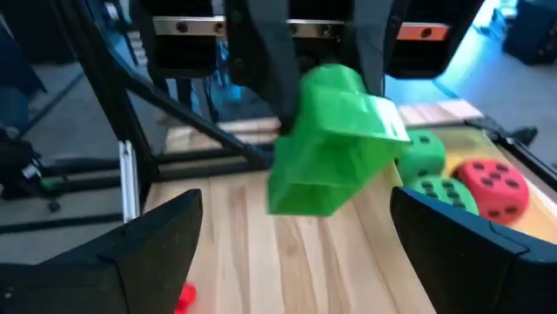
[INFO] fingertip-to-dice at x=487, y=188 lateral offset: right by 0.288 meters
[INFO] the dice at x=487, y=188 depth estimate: 0.398 meters
